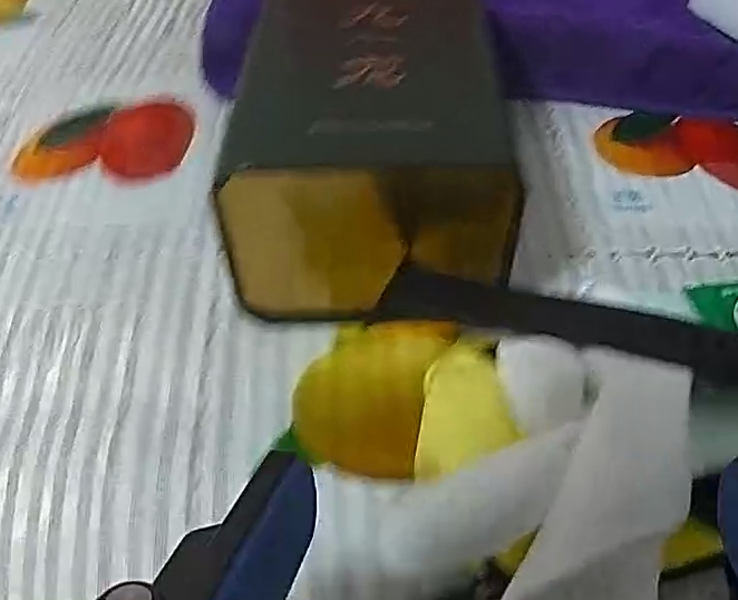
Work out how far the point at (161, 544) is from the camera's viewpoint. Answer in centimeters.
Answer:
17 cm
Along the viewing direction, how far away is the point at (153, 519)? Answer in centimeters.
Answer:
17 cm
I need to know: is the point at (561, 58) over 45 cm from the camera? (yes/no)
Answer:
No
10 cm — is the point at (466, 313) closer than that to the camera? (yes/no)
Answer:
No
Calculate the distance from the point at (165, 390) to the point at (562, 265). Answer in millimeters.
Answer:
134 mm
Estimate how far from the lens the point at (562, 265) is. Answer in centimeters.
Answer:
22 cm
